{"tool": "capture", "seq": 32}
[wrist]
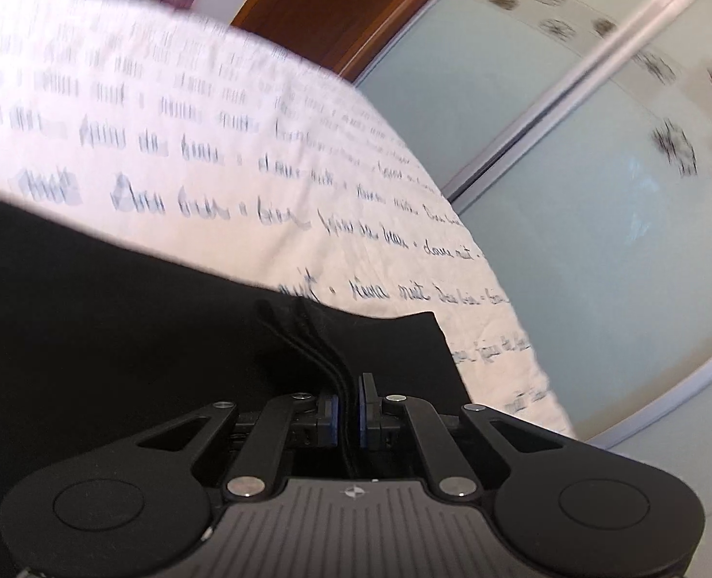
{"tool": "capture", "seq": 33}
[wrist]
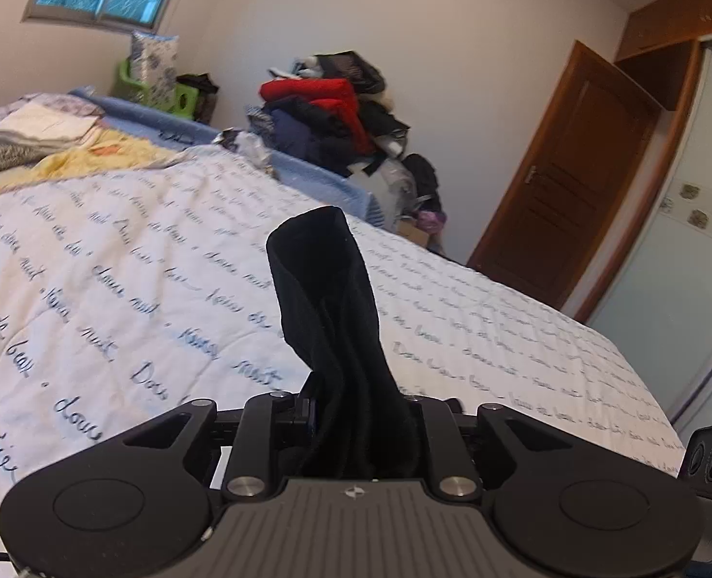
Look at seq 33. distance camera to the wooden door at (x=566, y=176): 221.5 cm
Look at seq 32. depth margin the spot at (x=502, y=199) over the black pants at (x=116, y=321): 70.1 cm
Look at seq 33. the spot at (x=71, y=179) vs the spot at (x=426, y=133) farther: The spot at (x=426, y=133)
